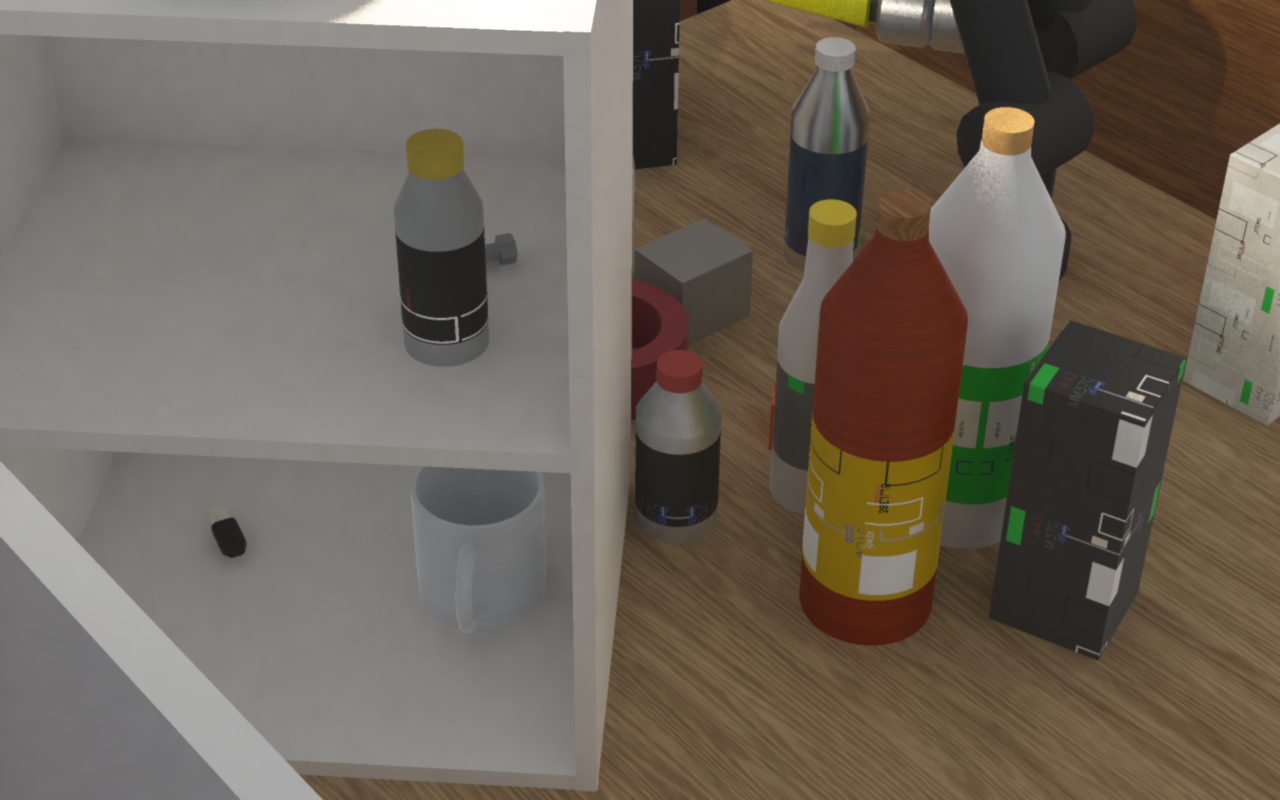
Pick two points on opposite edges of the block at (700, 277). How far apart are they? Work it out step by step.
Actual size ≈ 8.3 cm
Endpoints: (677, 230), (724, 327)
Apparent size = sqrt((724 - 677)^2 + (327 - 230)^2) = 108 px
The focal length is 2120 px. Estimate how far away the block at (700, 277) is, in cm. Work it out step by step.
Depth = focal length * actual size / apparent size = 2120 * 8.3 / 108 = 162.9 cm
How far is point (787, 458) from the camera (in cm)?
145.2
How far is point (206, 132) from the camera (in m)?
1.349
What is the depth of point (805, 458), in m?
1.443
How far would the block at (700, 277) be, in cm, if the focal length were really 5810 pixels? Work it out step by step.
Depth = focal length * actual size / apparent size = 5810 * 8.3 / 108 = 446.5 cm
